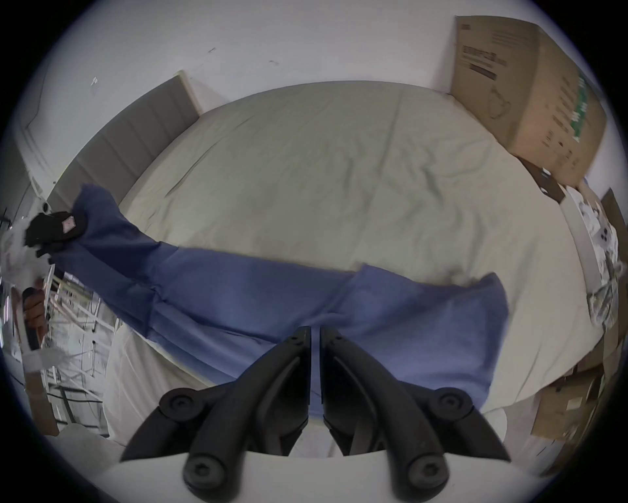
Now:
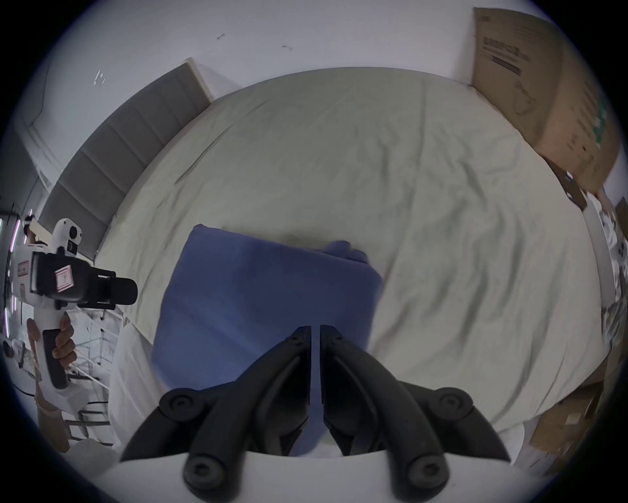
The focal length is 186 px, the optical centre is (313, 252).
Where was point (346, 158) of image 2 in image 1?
[314, 171]
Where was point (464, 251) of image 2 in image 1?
[417, 248]
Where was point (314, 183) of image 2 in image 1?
[285, 195]
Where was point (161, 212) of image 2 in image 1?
[153, 222]
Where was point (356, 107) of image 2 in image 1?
[329, 123]
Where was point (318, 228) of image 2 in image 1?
[286, 234]
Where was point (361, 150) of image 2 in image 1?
[328, 164]
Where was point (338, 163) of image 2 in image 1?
[307, 177]
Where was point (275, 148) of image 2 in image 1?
[254, 164]
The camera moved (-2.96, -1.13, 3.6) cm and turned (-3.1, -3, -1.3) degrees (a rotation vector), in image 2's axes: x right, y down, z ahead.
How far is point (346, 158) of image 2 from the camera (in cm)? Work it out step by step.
Match in image 1: (314, 171)
Lens distortion: too large to triangulate
Depth ≈ 25.8 cm
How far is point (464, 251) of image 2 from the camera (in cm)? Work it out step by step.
Match in image 1: (417, 248)
Lens distortion: too large to triangulate
Depth ≈ 16.5 cm
